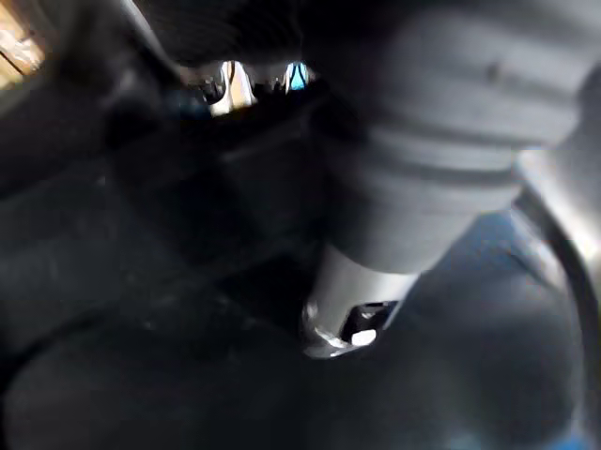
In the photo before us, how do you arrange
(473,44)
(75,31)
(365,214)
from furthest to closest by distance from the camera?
(75,31), (365,214), (473,44)

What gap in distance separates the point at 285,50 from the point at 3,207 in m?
0.140

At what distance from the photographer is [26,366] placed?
0.116 m

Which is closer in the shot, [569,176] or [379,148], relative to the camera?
[379,148]

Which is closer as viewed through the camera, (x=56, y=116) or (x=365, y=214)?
(x=365, y=214)

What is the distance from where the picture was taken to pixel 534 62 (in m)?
0.046

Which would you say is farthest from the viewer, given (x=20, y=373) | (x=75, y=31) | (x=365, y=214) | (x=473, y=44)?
(x=75, y=31)

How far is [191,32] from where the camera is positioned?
0.093 m

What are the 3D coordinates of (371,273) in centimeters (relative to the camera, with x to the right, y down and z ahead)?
(1.6, 1.1, 7.5)

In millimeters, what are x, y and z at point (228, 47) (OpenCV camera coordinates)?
(-28, -65, 100)

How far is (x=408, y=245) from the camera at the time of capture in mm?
70

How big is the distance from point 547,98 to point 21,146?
19.4 centimetres

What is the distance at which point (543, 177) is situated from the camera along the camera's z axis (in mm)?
147

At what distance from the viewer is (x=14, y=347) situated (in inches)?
4.78

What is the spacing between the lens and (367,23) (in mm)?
47

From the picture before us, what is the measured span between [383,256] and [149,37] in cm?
15.3

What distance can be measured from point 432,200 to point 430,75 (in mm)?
24

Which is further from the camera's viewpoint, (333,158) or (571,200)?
(571,200)

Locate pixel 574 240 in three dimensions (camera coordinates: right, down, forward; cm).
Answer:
(14.3, 0.4, 15.4)

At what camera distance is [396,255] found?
7.2 centimetres

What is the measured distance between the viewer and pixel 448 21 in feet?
0.143

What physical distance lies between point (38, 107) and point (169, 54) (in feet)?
0.285

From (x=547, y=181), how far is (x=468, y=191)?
5.04 inches
